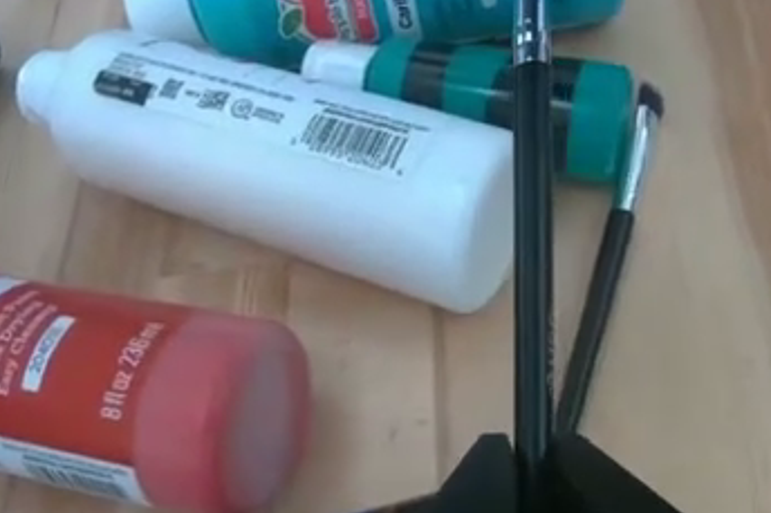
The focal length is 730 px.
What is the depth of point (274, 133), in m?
0.184
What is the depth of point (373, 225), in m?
0.178
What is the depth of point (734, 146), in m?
0.225
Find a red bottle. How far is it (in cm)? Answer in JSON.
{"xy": [97, 393], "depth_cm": 15.7}
